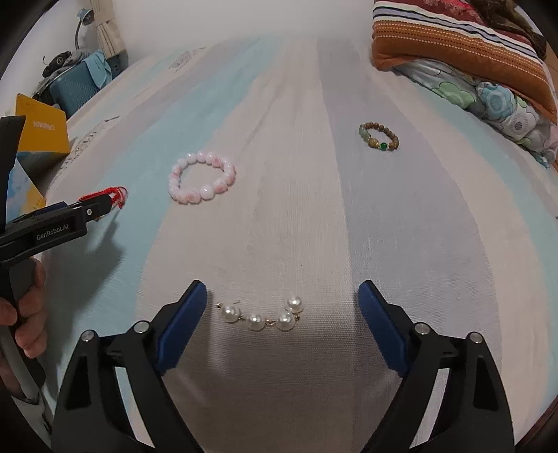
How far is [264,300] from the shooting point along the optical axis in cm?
12.6

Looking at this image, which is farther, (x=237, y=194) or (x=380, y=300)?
(x=237, y=194)

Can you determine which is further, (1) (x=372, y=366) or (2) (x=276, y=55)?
(2) (x=276, y=55)

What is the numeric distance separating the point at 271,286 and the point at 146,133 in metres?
0.311

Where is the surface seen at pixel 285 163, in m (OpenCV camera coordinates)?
(0.000, -0.060, 0.198)

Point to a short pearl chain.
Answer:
(257,317)

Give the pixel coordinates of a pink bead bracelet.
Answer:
(201, 181)

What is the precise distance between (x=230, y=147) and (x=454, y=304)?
261mm

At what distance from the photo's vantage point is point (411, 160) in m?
0.209

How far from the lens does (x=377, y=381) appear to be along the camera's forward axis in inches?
3.77

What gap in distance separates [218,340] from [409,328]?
104mm

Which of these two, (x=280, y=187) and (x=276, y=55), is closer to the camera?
(x=280, y=187)

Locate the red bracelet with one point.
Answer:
(117, 193)

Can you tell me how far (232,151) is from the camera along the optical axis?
0.709ft

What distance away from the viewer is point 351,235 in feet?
0.500

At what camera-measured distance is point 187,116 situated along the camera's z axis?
11.28 inches

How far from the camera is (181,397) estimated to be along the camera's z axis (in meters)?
0.089

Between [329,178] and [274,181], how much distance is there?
49 mm

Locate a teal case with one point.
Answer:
(75, 87)

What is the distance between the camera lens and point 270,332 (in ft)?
0.379

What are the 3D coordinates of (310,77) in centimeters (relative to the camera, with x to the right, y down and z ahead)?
(5.8, -33.4, 39.2)
